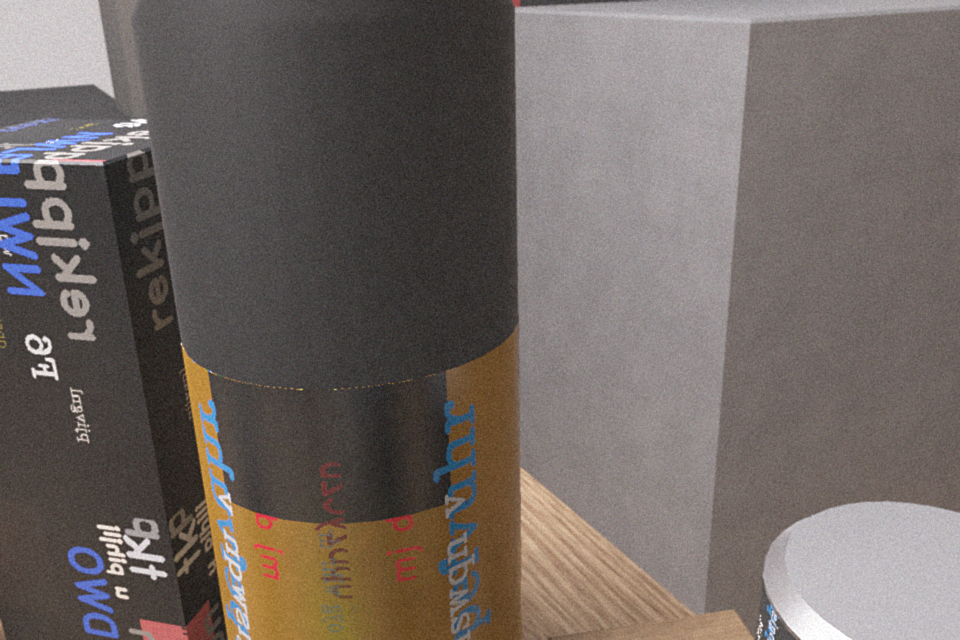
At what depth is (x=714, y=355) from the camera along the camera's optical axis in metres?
0.975

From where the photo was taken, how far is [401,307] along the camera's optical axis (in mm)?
196

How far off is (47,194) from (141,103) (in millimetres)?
1117

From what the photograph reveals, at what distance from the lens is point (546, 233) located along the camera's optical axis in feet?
4.029

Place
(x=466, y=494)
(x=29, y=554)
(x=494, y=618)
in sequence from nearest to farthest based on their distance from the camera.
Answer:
(x=466, y=494) < (x=494, y=618) < (x=29, y=554)

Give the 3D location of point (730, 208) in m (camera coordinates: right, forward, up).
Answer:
(0.253, 0.910, 0.113)

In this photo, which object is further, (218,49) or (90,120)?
(90,120)

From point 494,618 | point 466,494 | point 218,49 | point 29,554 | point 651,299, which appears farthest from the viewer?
point 651,299

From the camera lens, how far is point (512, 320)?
22.7 cm

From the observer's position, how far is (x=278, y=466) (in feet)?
0.685

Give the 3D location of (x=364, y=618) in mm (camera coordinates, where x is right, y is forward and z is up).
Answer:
(-28, 222, -74)

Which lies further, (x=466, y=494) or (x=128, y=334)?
(x=128, y=334)

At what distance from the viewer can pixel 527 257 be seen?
4.219ft

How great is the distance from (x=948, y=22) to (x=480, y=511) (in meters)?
0.972

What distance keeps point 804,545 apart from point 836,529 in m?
0.011

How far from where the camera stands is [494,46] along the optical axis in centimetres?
19.5

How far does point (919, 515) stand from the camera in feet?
0.674

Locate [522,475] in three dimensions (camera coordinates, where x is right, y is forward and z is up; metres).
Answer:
(0.022, 0.459, -0.079)

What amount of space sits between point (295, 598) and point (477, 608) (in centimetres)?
4.8

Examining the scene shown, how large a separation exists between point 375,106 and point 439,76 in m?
0.015

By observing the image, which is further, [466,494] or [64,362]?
[64,362]

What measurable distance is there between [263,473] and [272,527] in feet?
0.049

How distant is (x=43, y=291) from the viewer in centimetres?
25.5
